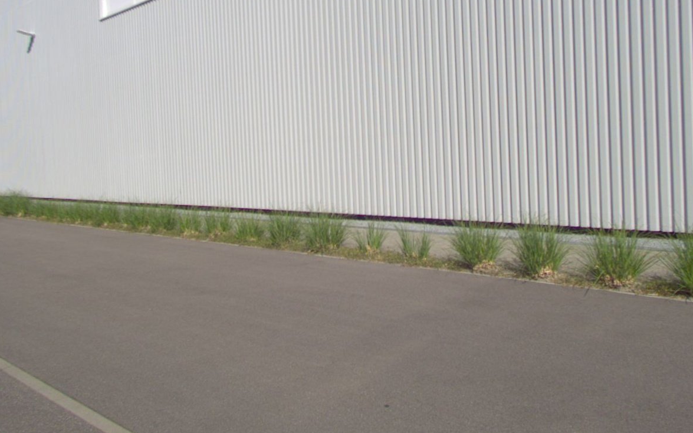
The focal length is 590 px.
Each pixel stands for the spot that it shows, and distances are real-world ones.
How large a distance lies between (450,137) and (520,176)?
1.35 metres

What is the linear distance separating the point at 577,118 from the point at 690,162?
1518 millimetres

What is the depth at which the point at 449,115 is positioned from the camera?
9524 millimetres

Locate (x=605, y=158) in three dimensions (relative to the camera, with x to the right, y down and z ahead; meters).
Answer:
(3.53, -0.77, 7.97)

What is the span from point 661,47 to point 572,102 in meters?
1.29

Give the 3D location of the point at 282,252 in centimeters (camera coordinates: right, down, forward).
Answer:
(-94, 50, 879)

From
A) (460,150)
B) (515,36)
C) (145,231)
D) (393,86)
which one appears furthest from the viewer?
(145,231)

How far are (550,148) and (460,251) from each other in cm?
218

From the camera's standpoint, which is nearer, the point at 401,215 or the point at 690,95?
the point at 690,95

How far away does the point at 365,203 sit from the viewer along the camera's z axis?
1096 cm

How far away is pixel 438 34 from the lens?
949cm

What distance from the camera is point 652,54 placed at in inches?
290

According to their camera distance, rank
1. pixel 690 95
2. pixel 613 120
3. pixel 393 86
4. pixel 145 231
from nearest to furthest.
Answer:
pixel 690 95 → pixel 613 120 → pixel 393 86 → pixel 145 231

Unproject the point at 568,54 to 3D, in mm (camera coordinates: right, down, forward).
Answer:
(3110, -2203, 8070)

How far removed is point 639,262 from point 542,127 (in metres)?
3.43

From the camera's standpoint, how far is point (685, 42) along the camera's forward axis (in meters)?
7.17

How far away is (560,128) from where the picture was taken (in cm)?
830

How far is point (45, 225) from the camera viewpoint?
1485 centimetres

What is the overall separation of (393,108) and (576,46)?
3.30 meters

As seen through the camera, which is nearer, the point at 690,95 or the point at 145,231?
the point at 690,95

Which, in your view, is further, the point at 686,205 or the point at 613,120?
the point at 613,120

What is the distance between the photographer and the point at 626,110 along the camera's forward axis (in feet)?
25.4

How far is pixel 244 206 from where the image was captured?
44.1 feet
